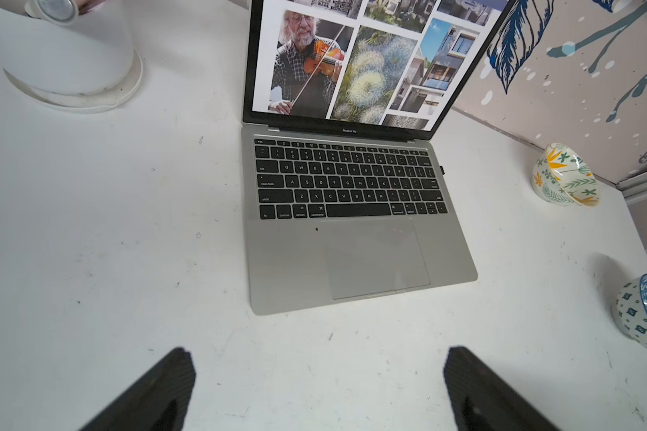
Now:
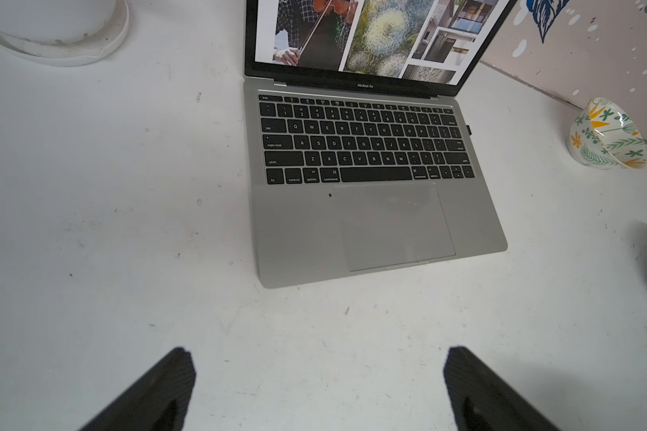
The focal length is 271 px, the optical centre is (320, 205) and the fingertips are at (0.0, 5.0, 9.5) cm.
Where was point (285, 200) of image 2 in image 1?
[276, 233]
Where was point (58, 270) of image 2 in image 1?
[65, 298]
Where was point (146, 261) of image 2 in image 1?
[147, 290]
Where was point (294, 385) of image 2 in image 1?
[280, 407]
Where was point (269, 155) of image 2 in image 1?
[262, 192]
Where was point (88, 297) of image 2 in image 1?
[91, 322]
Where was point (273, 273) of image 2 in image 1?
[264, 301]
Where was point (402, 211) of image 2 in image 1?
[381, 244]
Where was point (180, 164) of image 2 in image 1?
[182, 201]
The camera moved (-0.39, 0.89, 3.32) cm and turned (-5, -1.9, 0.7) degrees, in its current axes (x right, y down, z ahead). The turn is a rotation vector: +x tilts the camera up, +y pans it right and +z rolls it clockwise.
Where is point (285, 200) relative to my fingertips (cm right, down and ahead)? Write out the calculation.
Match in image 1: (276, 233)
Lens distortion: small, but non-square pixels can throw off triangulation
Depth by eye ~ 27.5 cm
Right of the camera = (x - centre x) * depth / focal length = (285 - 320) * 27.5 / 271 = -3.6 cm
Down from the camera = (y - centre y) * depth / focal length = (200 - 205) * 27.5 / 271 = -0.5 cm
Offset = (right, down, depth) - fingertips = (-3.6, -0.5, 27.5) - (0.0, 5.0, 9.5) = (-3.6, -5.5, 18.0) cm
Is that point where the fingertips would close? no
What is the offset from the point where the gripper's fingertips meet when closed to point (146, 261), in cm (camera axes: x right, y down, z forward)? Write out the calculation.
Match in image 1: (147, 290)
Lens distortion: small
Without the rotation = (147, 290) rotated by (5, 1.9, -0.7) degrees = (164, 265)
Shift in x = 164 - 146 = 18 px
Pixels from centre = 164 - 320 = -156 px
Depth = (focal length * move right - pixels from centre * move ahead) / shift = (271 * (-0.39) - (-156) * 3.32) / 18 = (-105.69 - (-517.92)) / 18 = 412.23 / 18 = 22.9 cm
Right of the camera ~ -14.8 cm
Down from the camera ~ 4.5 cm
Offset = (right, down, depth) - fingertips = (-14.8, 4.5, 22.9) - (0.0, 5.0, 9.5) = (-14.8, -0.5, 13.4) cm
Is that point where the fingertips would close? no
